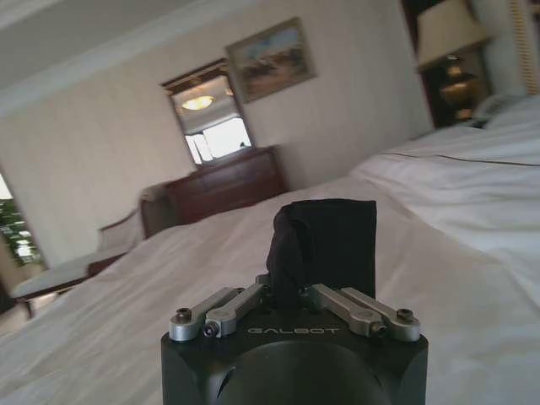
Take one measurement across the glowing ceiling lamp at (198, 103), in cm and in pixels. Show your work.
Actual size ≈ 33.9 cm
Endpoints: (184, 108), (214, 98)
Size in pixels = sqrt((214 - 184)^2 + (108 - 98)^2) = 32 px
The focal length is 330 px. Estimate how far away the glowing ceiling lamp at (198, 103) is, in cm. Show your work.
Depth = focal length * actual size / size in pixels = 330 * 33.9 / 32 = 349.6 cm
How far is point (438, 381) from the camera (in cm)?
29.4
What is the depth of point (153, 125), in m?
3.63
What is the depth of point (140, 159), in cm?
372.3
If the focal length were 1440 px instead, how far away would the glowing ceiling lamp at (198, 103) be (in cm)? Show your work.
Depth = focal length * actual size / size in pixels = 1440 * 33.9 / 32 = 1525.5 cm
